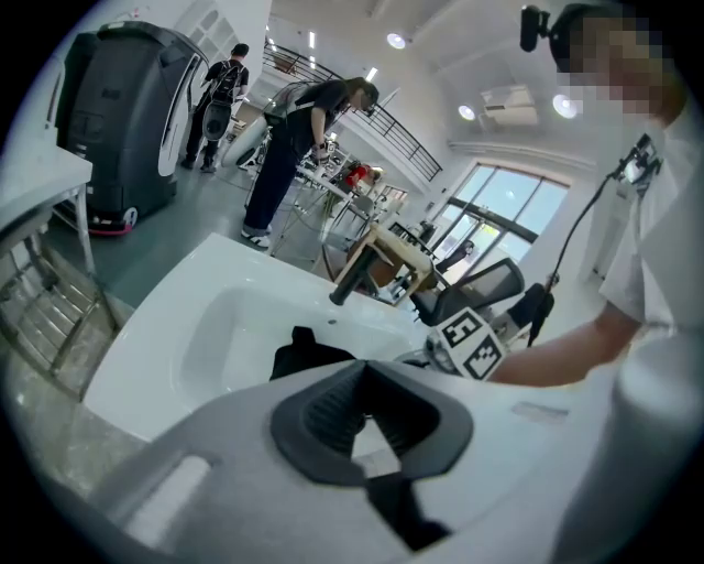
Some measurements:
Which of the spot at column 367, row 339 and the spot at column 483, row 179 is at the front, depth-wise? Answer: The spot at column 367, row 339.
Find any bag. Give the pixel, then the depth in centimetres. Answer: column 310, row 356, 32 cm
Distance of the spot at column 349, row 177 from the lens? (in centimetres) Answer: 294 cm.
